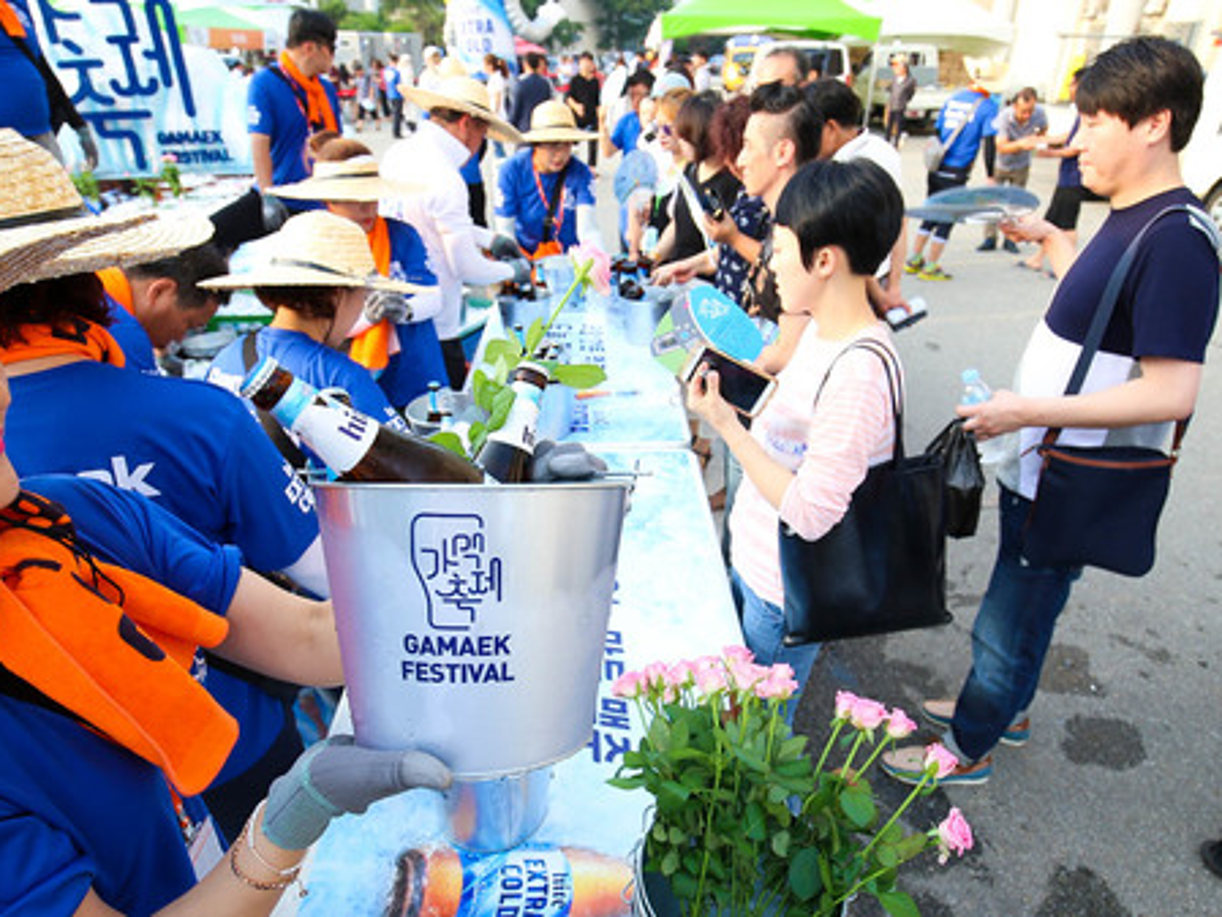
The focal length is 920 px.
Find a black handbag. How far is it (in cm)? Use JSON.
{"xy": [1100, 477], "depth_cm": 137.8}
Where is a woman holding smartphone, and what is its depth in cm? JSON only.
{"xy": [809, 390], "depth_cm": 130.8}
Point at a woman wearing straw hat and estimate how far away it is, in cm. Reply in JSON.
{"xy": [129, 414], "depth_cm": 110.8}
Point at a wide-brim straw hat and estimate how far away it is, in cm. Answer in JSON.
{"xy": [28, 199], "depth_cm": 109.3}
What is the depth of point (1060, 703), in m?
1.961
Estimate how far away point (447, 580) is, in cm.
67.5
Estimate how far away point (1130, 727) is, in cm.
188.7
